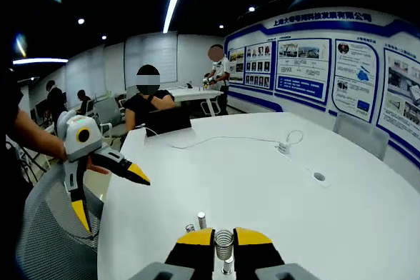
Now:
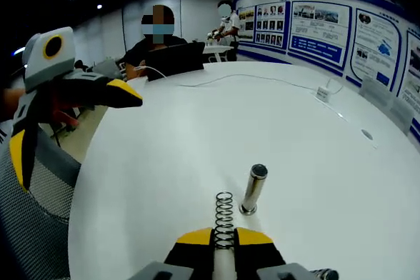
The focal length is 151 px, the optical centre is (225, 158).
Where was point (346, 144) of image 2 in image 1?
[290, 191]
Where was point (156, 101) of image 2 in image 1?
[154, 160]
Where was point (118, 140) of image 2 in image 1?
[131, 190]
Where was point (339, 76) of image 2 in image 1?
[322, 111]
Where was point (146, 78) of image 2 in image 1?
[144, 132]
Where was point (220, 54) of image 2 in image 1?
[211, 99]
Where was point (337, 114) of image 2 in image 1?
[294, 164]
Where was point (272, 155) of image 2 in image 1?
[225, 205]
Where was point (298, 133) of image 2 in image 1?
[248, 188]
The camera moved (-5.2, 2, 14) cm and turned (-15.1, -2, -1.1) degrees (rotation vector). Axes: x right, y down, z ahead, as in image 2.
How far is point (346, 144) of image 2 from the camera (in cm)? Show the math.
Same point in image 1: (290, 191)
Lens distortion: too large to triangulate
Depth ≈ 21.5 cm
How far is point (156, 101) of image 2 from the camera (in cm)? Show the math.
Same point in image 1: (154, 160)
Lens distortion: too large to triangulate
Depth ≈ 31.4 cm
